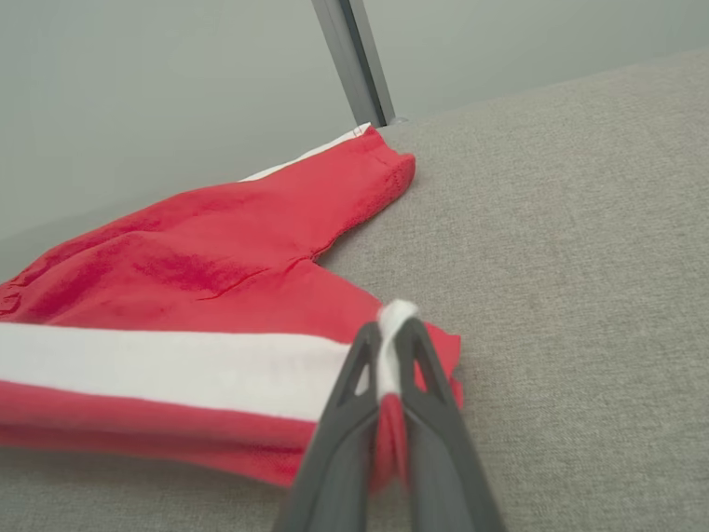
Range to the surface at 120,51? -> 74.6cm.
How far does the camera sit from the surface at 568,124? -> 31.9cm.
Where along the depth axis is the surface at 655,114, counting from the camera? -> 29.4cm.
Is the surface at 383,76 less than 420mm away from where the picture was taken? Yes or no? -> No.
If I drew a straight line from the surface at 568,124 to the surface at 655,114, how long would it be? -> 5.4cm.
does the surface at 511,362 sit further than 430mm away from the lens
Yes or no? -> No.
